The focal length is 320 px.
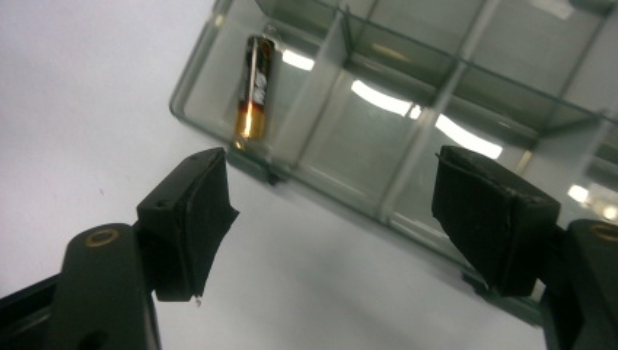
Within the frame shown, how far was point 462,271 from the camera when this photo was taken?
0.478ft

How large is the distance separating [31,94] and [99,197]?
0.264 ft

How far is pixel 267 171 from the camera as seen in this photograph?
128 mm

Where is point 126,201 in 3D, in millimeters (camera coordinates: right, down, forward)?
(-104, 16, 180)

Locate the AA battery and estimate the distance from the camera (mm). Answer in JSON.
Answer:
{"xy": [252, 86], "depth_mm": 151}

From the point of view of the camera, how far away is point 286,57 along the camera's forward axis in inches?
6.34

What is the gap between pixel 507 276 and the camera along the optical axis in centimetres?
7.3

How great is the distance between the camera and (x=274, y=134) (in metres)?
0.160

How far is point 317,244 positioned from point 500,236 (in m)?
0.098

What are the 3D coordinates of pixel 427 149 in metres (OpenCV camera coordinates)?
(0.057, -0.012, 0.150)

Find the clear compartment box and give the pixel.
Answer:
(407,110)

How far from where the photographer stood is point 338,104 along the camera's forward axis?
157 millimetres

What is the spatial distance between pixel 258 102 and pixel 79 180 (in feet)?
0.402

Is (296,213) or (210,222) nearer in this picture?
(210,222)

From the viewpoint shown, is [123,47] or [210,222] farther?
[123,47]

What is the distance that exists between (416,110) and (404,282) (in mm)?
83

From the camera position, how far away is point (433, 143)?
0.149m

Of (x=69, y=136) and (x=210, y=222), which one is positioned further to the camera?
(x=69, y=136)

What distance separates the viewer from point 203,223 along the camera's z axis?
0.262 ft
